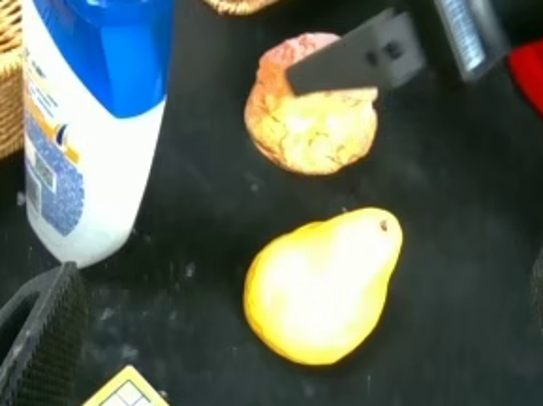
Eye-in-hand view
Question: Work out how far the pear at pixel (x=318, y=277) is from the camera's viewpoint.
[A] 134 mm
[B] 277 mm
Answer: B

Question: For a two-finger grasp, how wide is the pear at pixel (x=318, y=277)?
[A] 65 mm
[B] 16 mm
[C] 25 mm
[D] 40 mm
Answer: A

